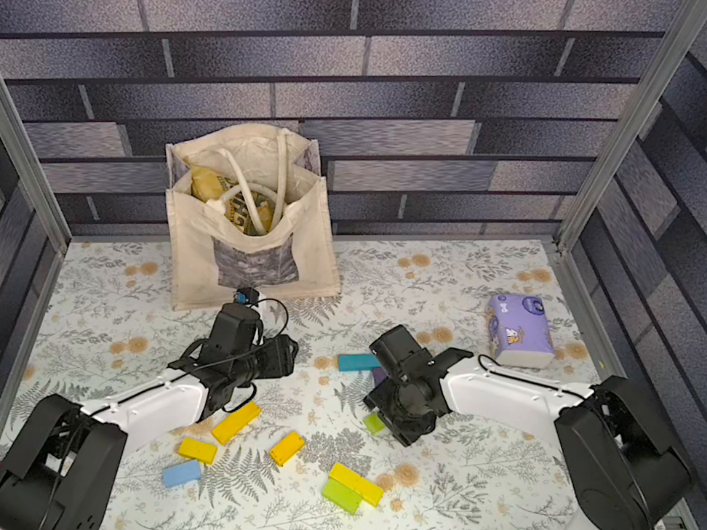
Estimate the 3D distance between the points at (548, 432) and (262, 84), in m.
0.758
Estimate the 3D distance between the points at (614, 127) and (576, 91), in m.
0.122
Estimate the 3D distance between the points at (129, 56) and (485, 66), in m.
0.646
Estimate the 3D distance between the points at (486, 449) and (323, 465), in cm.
28.5
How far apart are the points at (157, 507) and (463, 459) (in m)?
0.519
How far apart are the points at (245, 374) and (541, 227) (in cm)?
87.4
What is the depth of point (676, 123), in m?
0.926
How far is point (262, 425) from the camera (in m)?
0.940
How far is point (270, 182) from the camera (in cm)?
109.8
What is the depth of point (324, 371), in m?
1.016
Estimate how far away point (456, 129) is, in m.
1.067
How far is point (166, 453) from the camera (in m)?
0.912
